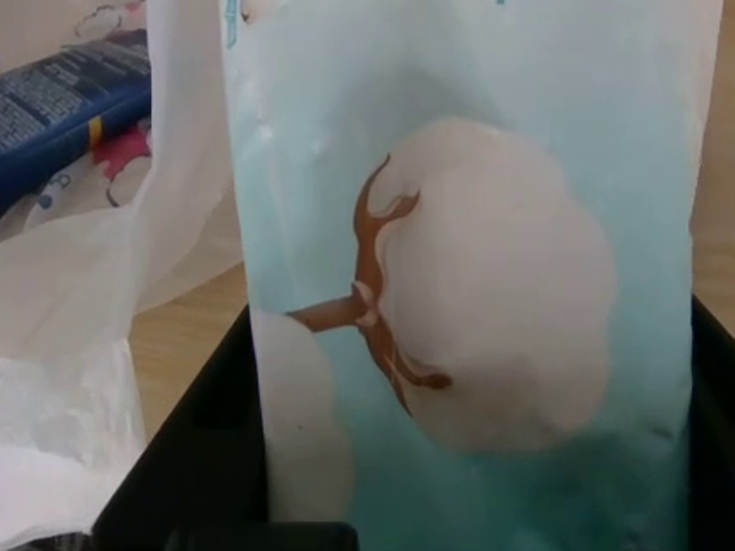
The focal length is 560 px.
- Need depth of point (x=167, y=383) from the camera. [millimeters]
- 188 millimeters.
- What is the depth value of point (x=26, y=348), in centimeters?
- 14.0 centimeters.
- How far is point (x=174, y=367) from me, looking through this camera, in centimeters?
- 19.1 centimeters.
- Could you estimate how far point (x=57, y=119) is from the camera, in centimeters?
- 26.2 centimeters.
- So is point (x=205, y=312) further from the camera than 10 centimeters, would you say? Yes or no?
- Yes.
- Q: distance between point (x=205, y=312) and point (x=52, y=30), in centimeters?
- 25.1 centimeters.
